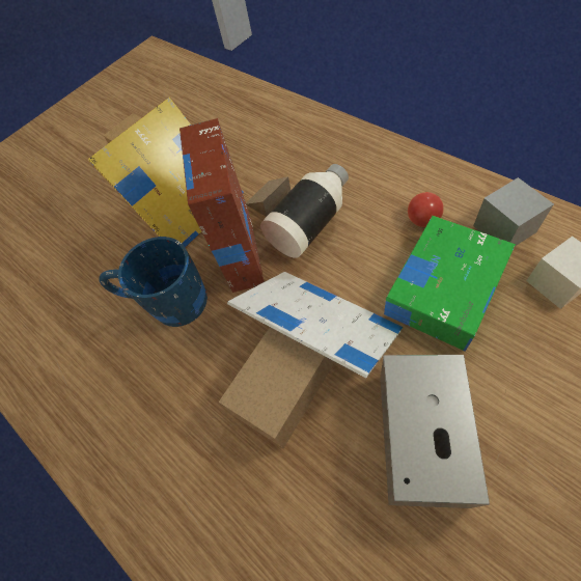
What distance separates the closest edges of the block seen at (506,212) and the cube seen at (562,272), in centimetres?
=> 4 cm
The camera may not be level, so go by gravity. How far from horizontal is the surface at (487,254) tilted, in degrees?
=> 0 degrees
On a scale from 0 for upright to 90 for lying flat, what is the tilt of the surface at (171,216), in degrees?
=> 39 degrees
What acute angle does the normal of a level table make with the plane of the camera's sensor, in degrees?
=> 59 degrees
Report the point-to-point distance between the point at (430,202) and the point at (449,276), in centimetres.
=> 10 cm
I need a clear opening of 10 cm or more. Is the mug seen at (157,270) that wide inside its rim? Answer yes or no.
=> no
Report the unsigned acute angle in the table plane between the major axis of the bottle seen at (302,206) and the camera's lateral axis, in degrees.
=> 53 degrees
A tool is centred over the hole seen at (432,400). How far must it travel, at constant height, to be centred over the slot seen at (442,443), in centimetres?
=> 4 cm
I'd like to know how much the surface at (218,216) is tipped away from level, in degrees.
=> 90 degrees
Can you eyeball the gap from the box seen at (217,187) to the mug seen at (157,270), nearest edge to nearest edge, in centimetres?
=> 3 cm
